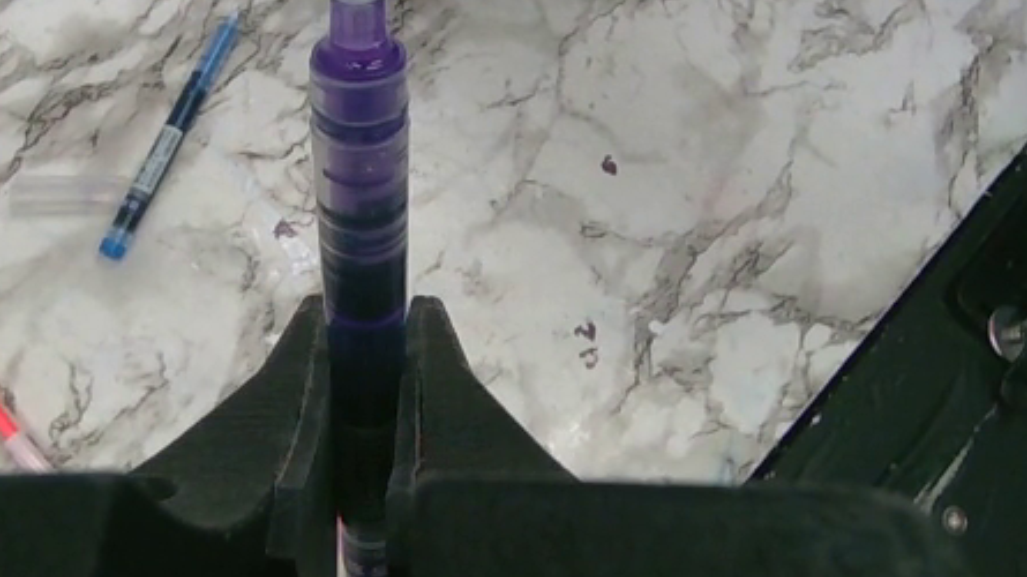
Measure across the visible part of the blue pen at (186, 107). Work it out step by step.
Actual size ≈ 11.8 cm
Edges: (108, 257), (235, 14)
Size in pixels = sqrt((235 - 108)^2 + (257 - 14)^2) = 274 px
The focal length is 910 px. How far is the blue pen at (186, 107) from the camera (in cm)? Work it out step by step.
Distance from the camera = focal length * actual size / size in pixels = 910 * 11.8 / 274 = 39.2 cm
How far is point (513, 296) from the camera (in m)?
0.389
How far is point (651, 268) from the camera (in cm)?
40.8
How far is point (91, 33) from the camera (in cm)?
38.3
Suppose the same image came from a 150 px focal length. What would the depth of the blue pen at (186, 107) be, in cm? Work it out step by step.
Distance from the camera = focal length * actual size / size in pixels = 150 * 11.8 / 274 = 6.5 cm
